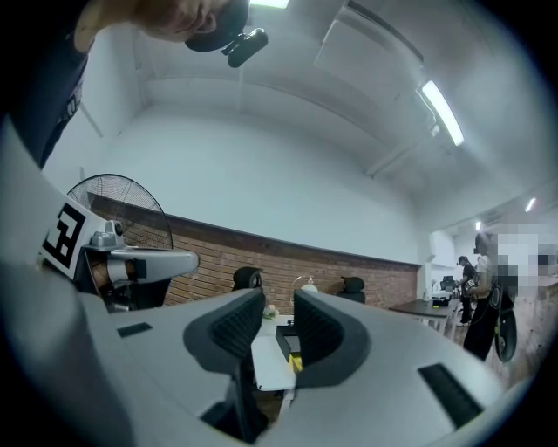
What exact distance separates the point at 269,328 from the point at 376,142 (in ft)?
9.064

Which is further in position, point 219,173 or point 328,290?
point 328,290

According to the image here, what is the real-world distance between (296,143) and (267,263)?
1531 millimetres

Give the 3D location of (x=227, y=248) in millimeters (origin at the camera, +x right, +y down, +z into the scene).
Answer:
(-484, 214, 1131)

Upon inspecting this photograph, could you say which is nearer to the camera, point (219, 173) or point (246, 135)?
point (219, 173)

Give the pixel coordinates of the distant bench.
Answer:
(267,361)

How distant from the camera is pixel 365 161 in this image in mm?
2040

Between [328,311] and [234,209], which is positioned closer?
[328,311]

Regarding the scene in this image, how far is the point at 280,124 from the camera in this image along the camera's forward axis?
63.44 inches

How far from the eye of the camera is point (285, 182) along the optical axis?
135.0cm

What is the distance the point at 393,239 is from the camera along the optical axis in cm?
171.8

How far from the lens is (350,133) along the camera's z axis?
1643mm

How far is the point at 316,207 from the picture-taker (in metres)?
1.386

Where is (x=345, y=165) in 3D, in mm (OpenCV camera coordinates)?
(977, -903, 1790)

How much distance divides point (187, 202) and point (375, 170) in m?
2.595

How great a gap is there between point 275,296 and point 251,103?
2.339 metres

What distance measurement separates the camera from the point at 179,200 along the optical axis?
38.23 inches

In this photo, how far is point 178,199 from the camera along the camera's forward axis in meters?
0.970
